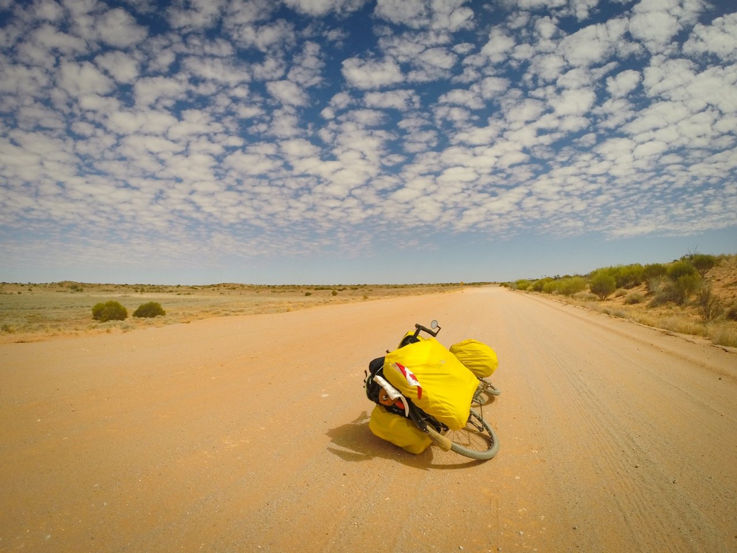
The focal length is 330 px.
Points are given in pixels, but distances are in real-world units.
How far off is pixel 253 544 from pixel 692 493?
3.64 metres

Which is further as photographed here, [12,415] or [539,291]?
[539,291]

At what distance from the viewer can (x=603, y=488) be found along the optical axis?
2977mm

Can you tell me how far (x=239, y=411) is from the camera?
15.4 feet

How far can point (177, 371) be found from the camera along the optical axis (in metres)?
6.60

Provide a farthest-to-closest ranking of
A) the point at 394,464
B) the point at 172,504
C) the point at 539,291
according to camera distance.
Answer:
1. the point at 539,291
2. the point at 394,464
3. the point at 172,504

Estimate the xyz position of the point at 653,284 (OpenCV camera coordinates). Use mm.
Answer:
(17989, 527, 21094)

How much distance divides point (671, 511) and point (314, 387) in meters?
4.53

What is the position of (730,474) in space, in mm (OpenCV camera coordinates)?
(3402, 1865, 3139)

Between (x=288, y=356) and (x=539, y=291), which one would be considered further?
(x=539, y=291)

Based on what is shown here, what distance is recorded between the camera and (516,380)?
5.99 meters

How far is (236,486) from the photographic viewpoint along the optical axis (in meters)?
2.99

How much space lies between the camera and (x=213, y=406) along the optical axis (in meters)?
4.84

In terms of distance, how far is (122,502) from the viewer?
2.77m

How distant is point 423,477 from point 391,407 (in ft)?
2.28

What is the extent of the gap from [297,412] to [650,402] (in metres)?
5.10

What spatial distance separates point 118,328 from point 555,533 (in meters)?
14.9

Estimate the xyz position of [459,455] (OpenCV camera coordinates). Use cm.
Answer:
(98, 193, 360)

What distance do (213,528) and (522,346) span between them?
808 cm

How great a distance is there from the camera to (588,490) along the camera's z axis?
295 cm

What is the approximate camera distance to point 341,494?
290 centimetres

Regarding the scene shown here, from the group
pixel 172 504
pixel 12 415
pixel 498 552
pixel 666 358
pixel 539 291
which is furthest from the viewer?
pixel 539 291

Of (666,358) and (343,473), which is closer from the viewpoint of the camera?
(343,473)
